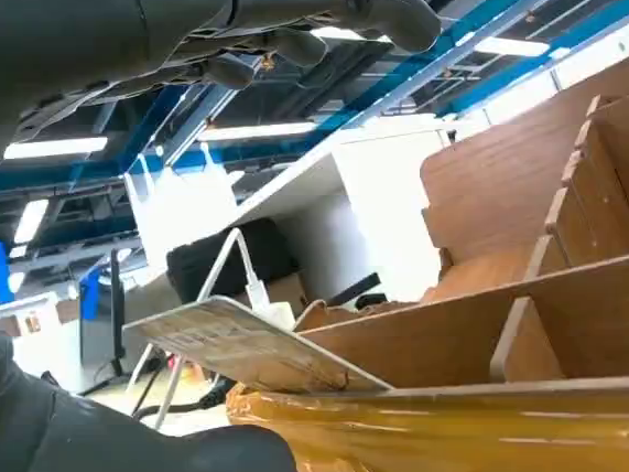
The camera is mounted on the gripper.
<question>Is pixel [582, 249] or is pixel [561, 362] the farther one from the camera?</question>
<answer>pixel [582, 249]</answer>
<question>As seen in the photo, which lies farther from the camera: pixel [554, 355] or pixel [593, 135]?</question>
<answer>pixel [593, 135]</answer>
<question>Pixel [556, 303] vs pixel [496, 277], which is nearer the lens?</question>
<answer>pixel [556, 303]</answer>
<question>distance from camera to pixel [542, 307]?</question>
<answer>100 millimeters</answer>
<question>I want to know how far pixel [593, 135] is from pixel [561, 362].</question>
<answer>94 millimeters</answer>
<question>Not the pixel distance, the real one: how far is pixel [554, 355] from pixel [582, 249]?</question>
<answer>37 millimeters</answer>
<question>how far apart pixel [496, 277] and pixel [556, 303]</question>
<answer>113 millimeters</answer>
